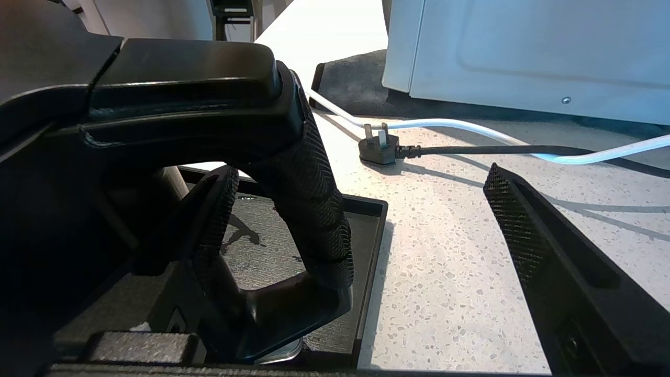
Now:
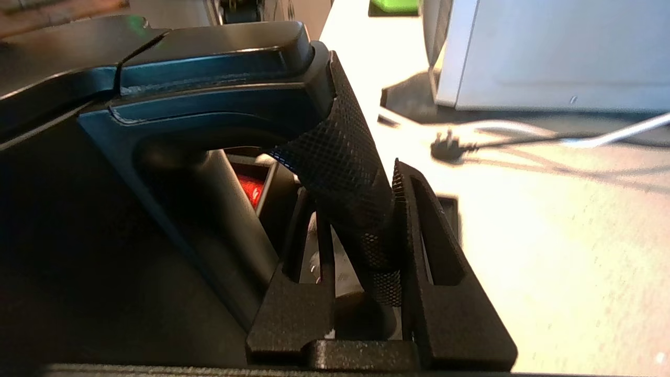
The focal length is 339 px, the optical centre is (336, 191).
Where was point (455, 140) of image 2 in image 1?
[392, 140]
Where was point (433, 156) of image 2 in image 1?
[361, 157]
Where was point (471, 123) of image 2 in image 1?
[423, 119]
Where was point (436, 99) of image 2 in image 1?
[383, 84]
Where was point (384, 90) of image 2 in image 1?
[320, 66]
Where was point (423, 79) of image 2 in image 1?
[377, 58]
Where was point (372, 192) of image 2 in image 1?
on the gripper
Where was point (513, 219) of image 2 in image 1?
[444, 259]
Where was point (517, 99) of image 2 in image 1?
[489, 92]
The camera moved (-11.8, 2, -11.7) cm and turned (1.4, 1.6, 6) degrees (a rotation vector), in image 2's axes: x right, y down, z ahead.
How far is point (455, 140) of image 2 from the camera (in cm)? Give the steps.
Match in image 1: (392, 140)
Lens distortion: small
Without the rotation = (392, 140) rotated by (-1.4, -1.6, -6) degrees = (377, 144)
Disparity in x = 377 - 455 = -78 px
Pixels from centre = 377 - 336 = 41 px
Depth = (focal length · move right - pixels from centre · move ahead) / disparity = (339 · (-11.8) - 41 · (-11.7)) / (-78) = (-4000.2 - (-479.7)) / (-78) = -3520.5 / (-78) = 45.1 cm
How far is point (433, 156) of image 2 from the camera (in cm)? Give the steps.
Match in image 1: (361, 157)
Lens distortion: small
Without the rotation = (361, 157) rotated by (-1.4, -1.6, -6) degrees = (348, 163)
Disparity in x = 348 - 433 = -85 px
Pixels from centre = 348 - 336 = 12 px
Depth = (focal length · move right - pixels from centre · move ahead) / disparity = (339 · (-11.8) - 12 · (-11.7)) / (-85) = (-4000.2 - (-140.4)) / (-85) = -3859.8 / (-85) = 45.4 cm
